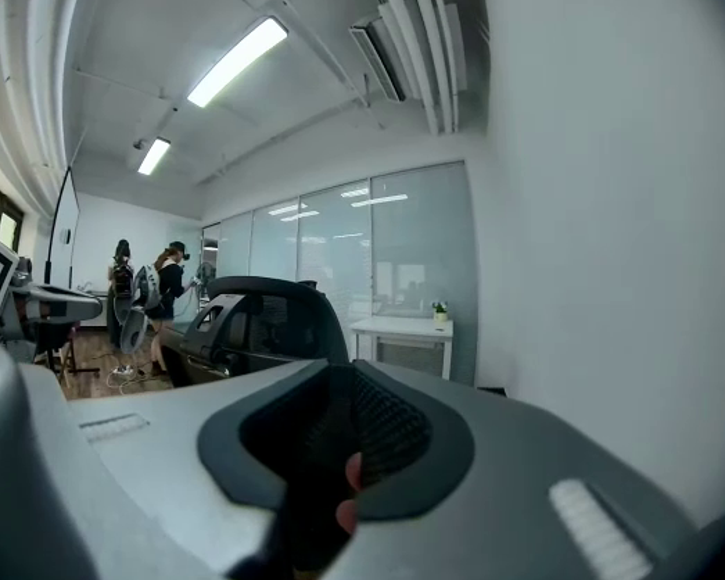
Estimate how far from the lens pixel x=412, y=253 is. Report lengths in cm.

Around 212.0cm.

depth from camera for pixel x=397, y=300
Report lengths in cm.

Around 220.7cm.

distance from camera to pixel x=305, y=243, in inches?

Around 104.4in.

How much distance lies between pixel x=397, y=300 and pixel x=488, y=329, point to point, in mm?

Around 932mm.

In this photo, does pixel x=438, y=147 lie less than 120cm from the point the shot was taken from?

No.

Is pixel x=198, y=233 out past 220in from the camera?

No.

